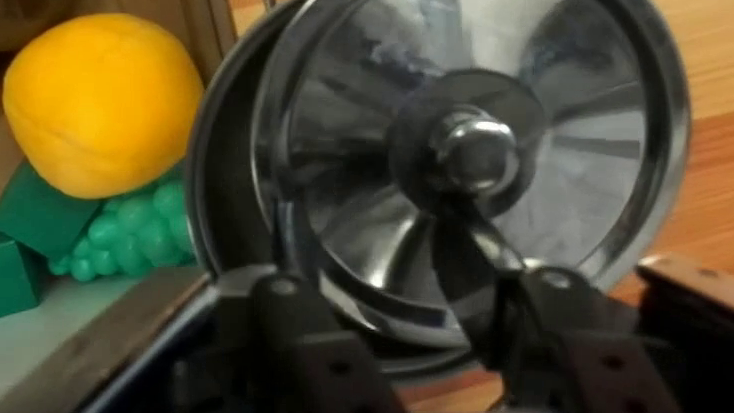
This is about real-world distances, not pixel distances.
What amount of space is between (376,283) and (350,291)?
0.122ft

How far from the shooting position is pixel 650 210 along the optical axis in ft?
0.577

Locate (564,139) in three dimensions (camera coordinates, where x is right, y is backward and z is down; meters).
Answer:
(0.043, -0.167, -0.015)

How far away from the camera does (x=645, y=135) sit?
0.566 feet

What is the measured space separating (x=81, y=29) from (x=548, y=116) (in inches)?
6.15

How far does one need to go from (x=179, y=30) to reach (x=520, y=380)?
8.85 inches

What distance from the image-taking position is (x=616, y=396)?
0.093 metres

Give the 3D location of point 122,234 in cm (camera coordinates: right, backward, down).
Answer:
(-9.5, -27.7, 1.1)

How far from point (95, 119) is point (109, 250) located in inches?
2.86

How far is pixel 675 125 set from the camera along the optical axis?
172 millimetres

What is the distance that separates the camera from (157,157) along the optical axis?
244 millimetres

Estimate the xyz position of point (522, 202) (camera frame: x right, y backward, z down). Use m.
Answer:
(0.034, -0.168, -0.001)

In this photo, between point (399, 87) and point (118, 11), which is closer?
point (399, 87)

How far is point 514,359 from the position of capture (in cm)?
10.2

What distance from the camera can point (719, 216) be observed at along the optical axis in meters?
0.242

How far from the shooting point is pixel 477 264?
0.459 feet

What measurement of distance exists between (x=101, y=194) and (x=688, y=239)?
0.191 meters

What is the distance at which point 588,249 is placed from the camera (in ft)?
0.577

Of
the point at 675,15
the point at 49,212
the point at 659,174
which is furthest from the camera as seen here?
the point at 49,212

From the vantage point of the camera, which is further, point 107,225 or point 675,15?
point 107,225

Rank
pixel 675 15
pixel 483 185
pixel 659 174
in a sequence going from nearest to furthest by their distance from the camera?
pixel 483 185 < pixel 659 174 < pixel 675 15

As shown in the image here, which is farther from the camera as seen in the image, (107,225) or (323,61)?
(107,225)

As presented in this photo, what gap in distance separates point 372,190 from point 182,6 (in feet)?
0.519
